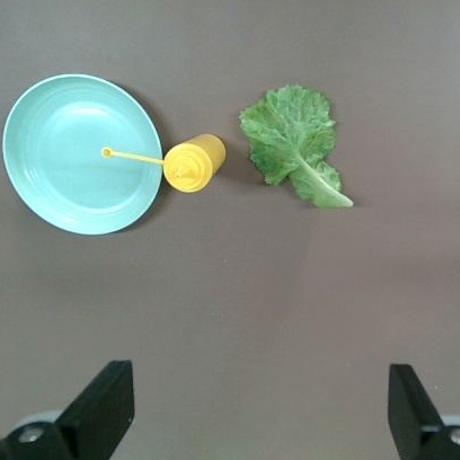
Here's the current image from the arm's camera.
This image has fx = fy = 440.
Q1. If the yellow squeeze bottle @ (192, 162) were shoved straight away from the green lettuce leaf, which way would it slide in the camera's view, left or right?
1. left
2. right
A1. 1

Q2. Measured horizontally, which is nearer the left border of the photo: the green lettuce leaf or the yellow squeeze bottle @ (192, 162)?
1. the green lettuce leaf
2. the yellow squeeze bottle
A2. 2

